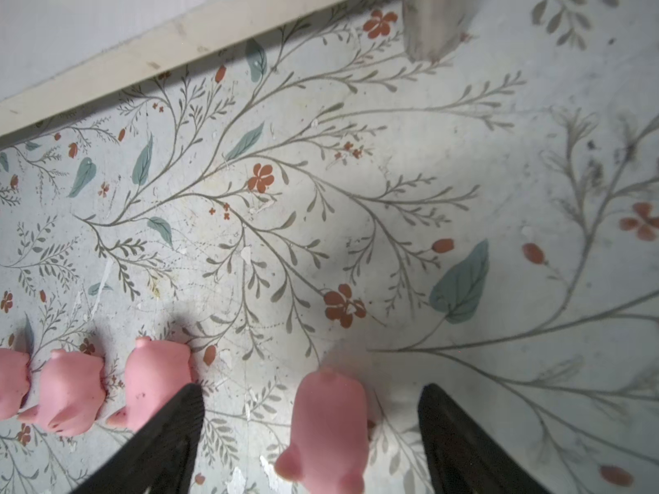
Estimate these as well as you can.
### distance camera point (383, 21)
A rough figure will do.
0.13m

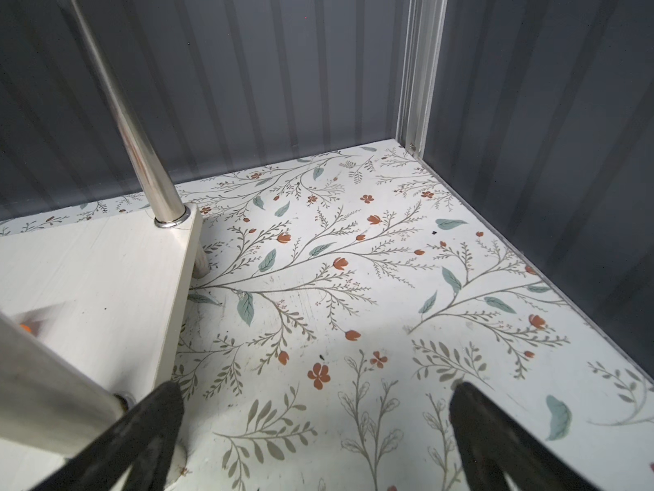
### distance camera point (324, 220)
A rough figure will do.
0.33m

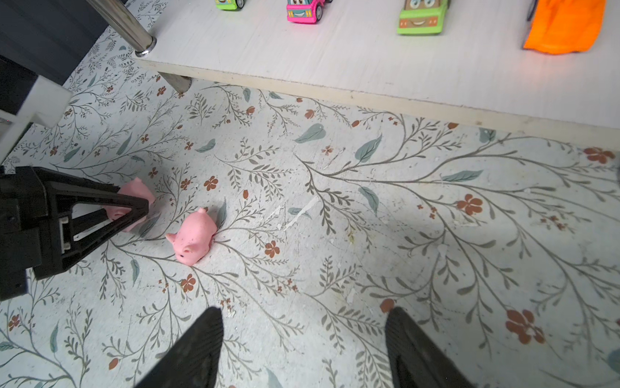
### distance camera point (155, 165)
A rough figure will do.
0.30m

